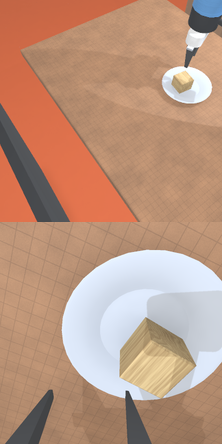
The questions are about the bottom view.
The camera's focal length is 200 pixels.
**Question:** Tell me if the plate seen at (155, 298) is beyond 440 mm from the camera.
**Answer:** nope

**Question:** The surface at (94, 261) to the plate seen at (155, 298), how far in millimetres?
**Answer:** around 62 mm

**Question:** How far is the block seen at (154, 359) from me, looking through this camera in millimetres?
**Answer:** around 153 mm

